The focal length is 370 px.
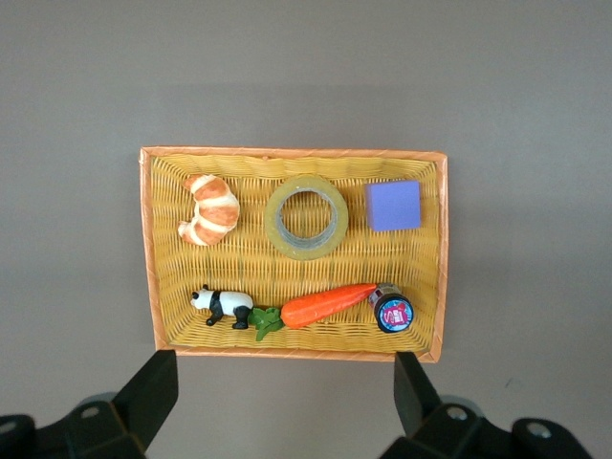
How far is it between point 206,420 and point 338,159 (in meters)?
0.456

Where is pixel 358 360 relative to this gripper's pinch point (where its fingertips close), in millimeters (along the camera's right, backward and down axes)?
(76, -330, 107)

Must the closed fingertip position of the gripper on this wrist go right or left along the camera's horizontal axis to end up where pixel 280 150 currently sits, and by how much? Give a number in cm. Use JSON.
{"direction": "left", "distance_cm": 2.6}

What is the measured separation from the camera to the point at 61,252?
55.5 centimetres

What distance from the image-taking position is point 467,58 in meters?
0.510

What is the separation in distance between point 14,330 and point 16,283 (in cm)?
7.6

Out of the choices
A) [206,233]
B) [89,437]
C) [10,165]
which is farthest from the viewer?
[10,165]

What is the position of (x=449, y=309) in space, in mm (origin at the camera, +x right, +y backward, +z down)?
(214, -561, 115)

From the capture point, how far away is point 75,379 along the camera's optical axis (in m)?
0.582

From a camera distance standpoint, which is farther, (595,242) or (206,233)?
(595,242)

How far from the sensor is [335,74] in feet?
1.691

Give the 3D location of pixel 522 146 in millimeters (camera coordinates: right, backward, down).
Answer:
(306, -526, -124)

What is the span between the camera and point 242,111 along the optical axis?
52.5 cm

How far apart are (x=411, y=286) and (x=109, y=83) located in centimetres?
52.0

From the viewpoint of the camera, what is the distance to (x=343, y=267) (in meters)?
0.551

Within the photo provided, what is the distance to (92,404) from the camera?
111 millimetres

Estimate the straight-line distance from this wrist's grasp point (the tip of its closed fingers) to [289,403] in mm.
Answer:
467

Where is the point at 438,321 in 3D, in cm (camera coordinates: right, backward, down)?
(17.7, -50.5, 12.1)

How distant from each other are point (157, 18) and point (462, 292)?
58.8 cm

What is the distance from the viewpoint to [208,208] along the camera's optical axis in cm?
49.3

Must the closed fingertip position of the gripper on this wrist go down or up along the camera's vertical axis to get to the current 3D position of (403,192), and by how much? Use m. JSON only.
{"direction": "up", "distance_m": 0.115}

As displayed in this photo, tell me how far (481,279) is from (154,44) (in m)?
0.581

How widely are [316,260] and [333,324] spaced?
0.097m

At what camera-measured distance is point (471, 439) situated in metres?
0.096

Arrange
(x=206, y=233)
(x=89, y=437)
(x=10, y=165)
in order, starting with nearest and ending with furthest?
(x=89, y=437) → (x=206, y=233) → (x=10, y=165)

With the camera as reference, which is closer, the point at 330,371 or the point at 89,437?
the point at 89,437
